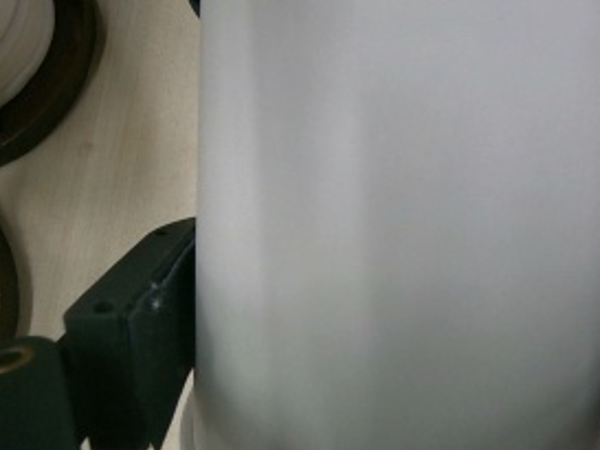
> Which is more close to camera, pixel (117, 141) or pixel (119, 325)?
pixel (119, 325)
> Measure pixel (365, 110) to pixel (574, 358), straight line. No need to be exact.
4 centimeters
> How far is pixel (119, 325) located from pixel (194, 159)? No need to be exact.
12 centimeters
> What's the camera depth reading for pixel (194, 159)? No need to be exact.
18 centimeters
> which of pixel (115, 211) and pixel (365, 110) does the camera see from farther away
pixel (115, 211)
> From the camera, how far is pixel (574, 358)? No need to be exact.
6 centimeters
> Estimate depth: pixel (306, 178). No need to be exact.
6 centimeters
